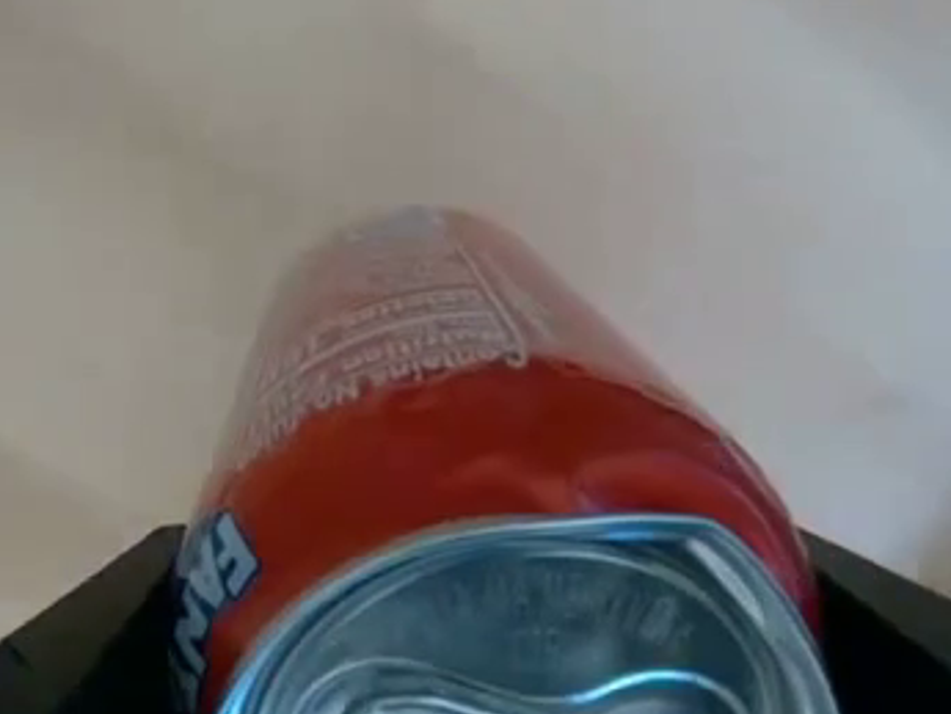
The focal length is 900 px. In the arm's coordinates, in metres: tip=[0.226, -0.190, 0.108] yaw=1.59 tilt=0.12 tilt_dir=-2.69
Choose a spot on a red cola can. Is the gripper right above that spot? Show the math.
Red cola can: pixel (508, 701)
Where the gripper would land: (471, 586)
Gap right in the image ≈ 0.001 m
Gap up in the image ≈ 0.008 m (measured parallel to the ground, though from here the point appears below the landing spot)
Image right, in the arm's axes = (cos(yaw), sin(yaw)) = (cos(1.59), sin(1.59)) = (-0.019, 1.000)
Image up, in the arm's axes = (-sin(yaw), cos(yaw)) = (-1.000, -0.019)
Move = gap right · image right + gap up · image up = 0.001 · (-0.019, 1.000) + 0.008 · (-1.000, -0.019) = (-0.008, 0.001) m
Goal = tip + move = (0.226, -0.190) + (-0.008, 0.001) = (0.218, -0.189) m
Distance to move = √((-0.008)² + 0.001²) = 0.008 m
Lined up (within 0.02 m)? 0.008 < 0.02, so yes
